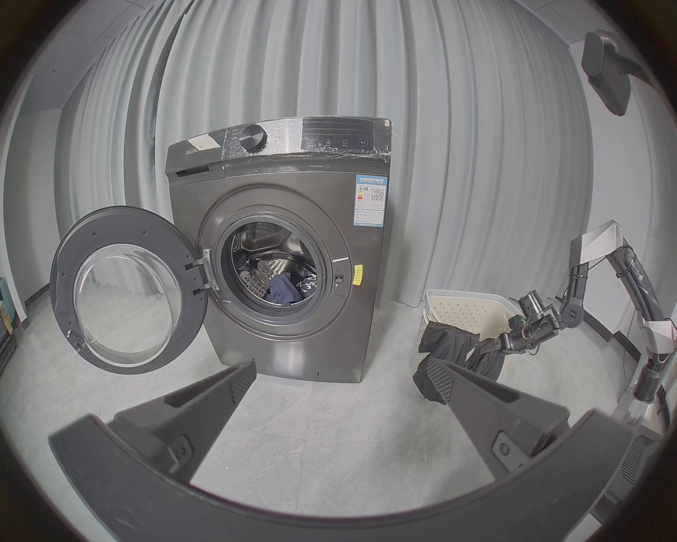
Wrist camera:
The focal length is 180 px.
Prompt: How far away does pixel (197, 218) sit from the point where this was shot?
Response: Depth: 41.9 cm.

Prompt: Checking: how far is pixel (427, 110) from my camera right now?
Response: It's 71.9 cm away.

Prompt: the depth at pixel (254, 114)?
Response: The camera is 73.2 cm from pixel (254, 114).

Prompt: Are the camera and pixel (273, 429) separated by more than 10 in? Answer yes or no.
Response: yes

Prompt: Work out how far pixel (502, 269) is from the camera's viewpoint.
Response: 110.2 cm, roughly.

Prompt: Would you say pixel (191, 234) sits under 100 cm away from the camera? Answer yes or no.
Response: yes

